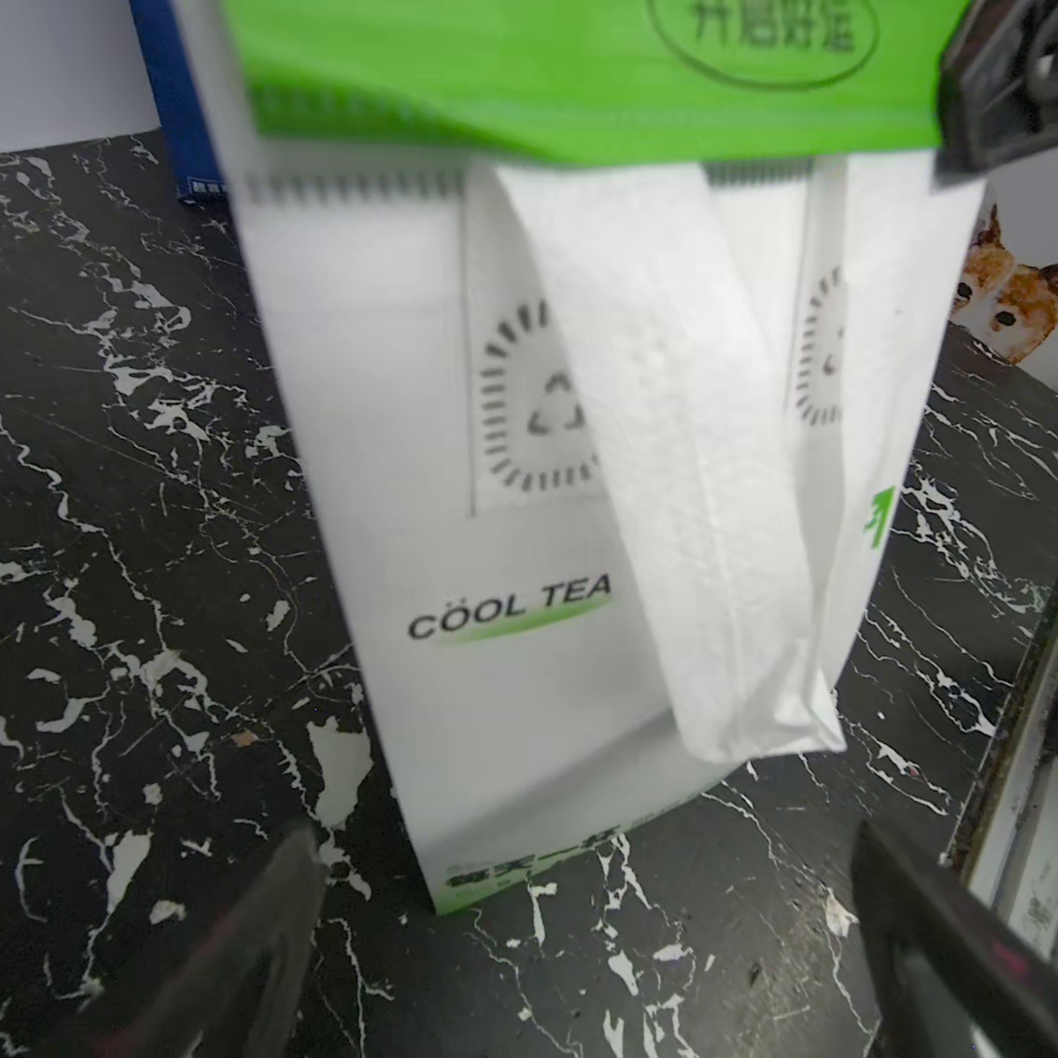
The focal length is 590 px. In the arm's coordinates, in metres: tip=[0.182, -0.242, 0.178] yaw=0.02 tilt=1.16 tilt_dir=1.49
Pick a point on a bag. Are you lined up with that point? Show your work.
Bag: pixel (602, 398)
Going straight down, the gripper lands at: (488, 952)
Error right in the picture ≈ -0.012 m (measured parallel to the ground, though from here the point appears right of the landing spot)
Error up in the picture ≈ 0.038 m
Picture right, in the arm's axes = (cos(yaw), sin(yaw)) = (cos(0.02), sin(0.02)) = (1.000, 0.020)
Picture up, in the arm's axes = (-sin(yaw), cos(yaw)) = (-0.020, 1.000)
Move = error right × picture right + error up × picture up = -0.012 × (1.000, 0.020) + 0.038 × (-0.020, 1.000) = (-0.013, 0.038) m
Goal = tip + move = (0.182, -0.242) + (-0.013, 0.038) = (0.169, -0.204) m
Distance to move = √((-0.013)² + 0.038²) = 0.040 m
Lined up (within 0.02 m)? 0.040 ≥ 0.02, so no
